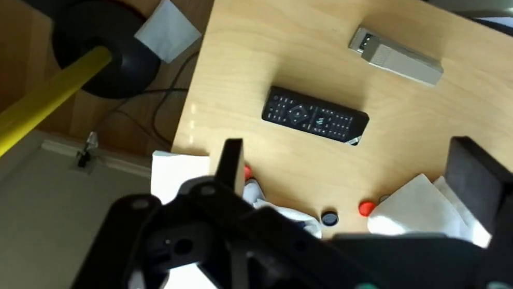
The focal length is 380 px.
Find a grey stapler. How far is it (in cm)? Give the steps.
Location: (400, 58)
Endpoints: (351, 38), (440, 78)
Apparent span = √((440 - 351)² + (78 - 38)²) = 98 px
True span ≈ 13.7 cm
Distance = focal length × true span / apparent span = 380 × 13.7 / 98 = 53.1 cm
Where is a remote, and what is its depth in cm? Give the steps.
Location: (315, 115)
Endpoints: (266, 102), (364, 129)
Apparent span = √((364 - 266)² + (129 - 102)²) = 102 px
True span ≈ 15.6 cm
Distance = focal length × true span / apparent span = 380 × 15.6 / 102 = 58.1 cm
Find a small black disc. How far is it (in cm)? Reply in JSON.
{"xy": [330, 217], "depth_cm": 67.9}
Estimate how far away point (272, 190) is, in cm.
65.9
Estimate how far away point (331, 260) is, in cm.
7.7
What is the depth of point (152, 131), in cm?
141.7
